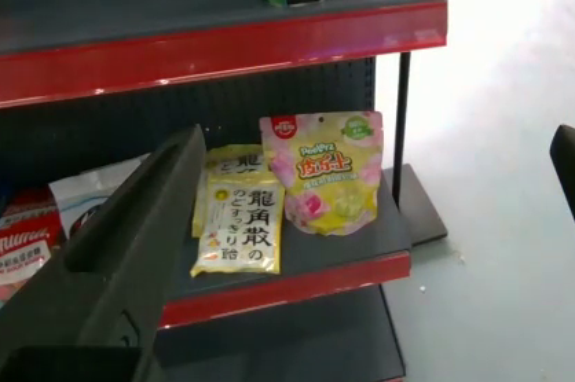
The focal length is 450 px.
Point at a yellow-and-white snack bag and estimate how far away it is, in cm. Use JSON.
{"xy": [237, 213], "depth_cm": 73.5}
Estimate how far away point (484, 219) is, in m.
1.490
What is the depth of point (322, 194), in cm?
68.6
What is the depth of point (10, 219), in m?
0.723
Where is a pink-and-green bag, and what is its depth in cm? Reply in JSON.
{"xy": [322, 169], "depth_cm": 66.8}
